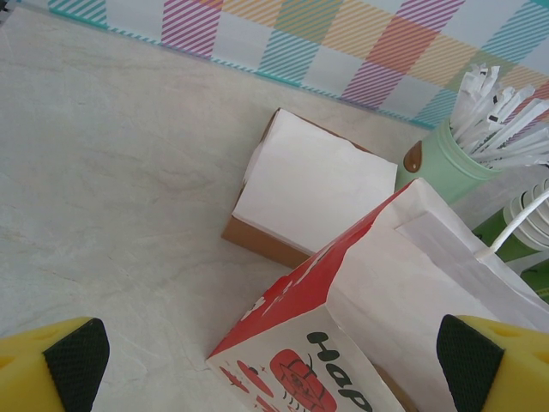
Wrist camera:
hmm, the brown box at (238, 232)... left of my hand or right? Confirmed: left.
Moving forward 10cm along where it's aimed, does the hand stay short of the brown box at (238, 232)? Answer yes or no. yes
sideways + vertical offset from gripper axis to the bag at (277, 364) You'd move 0.004m to the right and 0.108m down.
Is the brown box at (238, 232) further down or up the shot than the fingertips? In the shot, the brown box at (238, 232) appears further up.
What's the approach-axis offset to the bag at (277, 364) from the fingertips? Roughly 0.077m.
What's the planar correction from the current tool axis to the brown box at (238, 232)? It's 0.037m to the left and 0.132m down.
